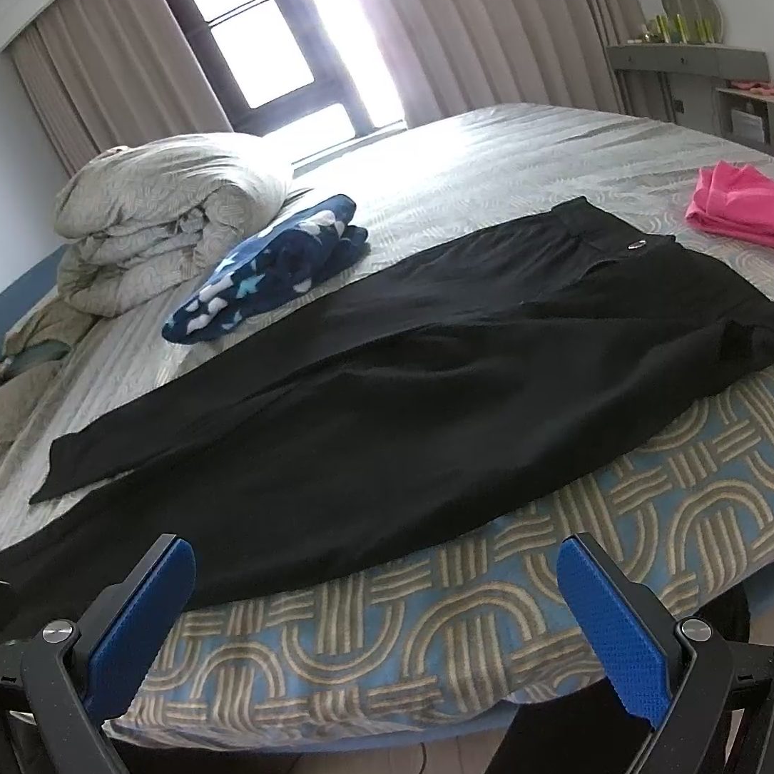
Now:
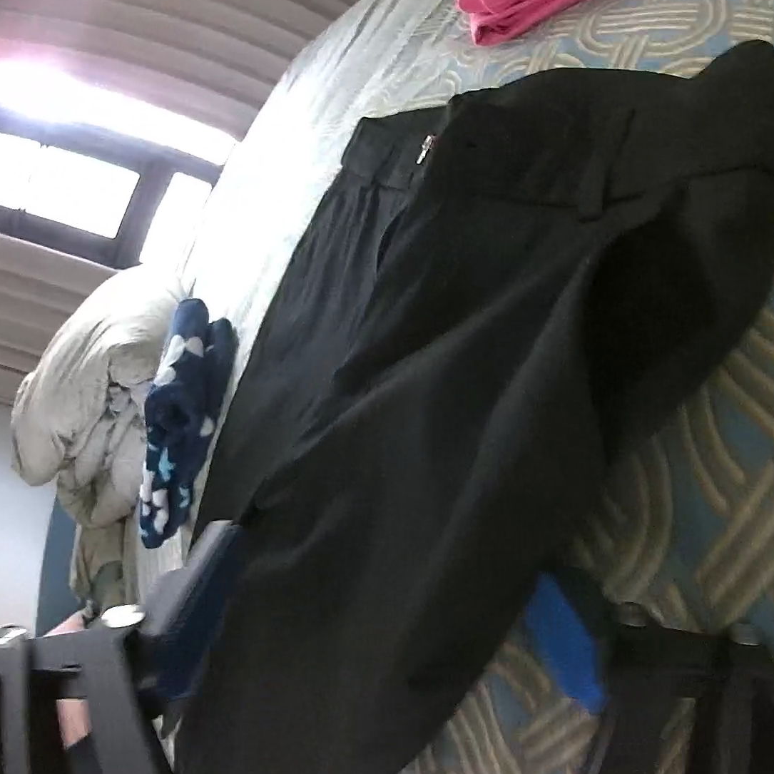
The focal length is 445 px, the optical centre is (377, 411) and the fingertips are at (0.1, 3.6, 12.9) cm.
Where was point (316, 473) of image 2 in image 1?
[483, 339]
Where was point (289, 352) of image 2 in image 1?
[452, 280]
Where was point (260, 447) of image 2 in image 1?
[388, 317]
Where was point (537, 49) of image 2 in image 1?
[715, 247]
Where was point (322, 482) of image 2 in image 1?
[486, 345]
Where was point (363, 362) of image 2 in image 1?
[550, 307]
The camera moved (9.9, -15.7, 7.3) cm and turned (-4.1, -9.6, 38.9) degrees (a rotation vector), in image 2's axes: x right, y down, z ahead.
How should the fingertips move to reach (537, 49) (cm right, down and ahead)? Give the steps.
Match in image 1: (715, 247)
Lens distortion: too large to triangulate
Depth by eye ≈ 17.4 cm
Right of the camera ≈ 8.9 cm
Down from the camera ≈ -20.3 cm
Offset = (right, down, depth) − fingertips = (8.9, -20.3, 17.4) − (0.1, 3.6, 12.9) = (8.8, -23.9, 4.5) cm
Would the fingertips close on that exact spot? no
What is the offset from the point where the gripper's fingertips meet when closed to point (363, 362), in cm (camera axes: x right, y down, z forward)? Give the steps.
Match in image 1: (550, 307)
Lens distortion: too large to triangulate
Depth by eye ≈ 20.1 cm
Right of the camera = (x − centre x) × depth / focal length = (363 − 377) × 20.1 / 445 = -0.6 cm
Down from the camera = (y − centre y) × depth / focal length = (362 − 411) × 20.1 / 445 = -2.2 cm
Offset = (right, down, depth) − fingertips = (-0.6, -2.2, 20.1) − (0.1, 3.6, 12.9) = (-0.7, -5.8, 7.2) cm
Would the fingertips close on that exact spot? no
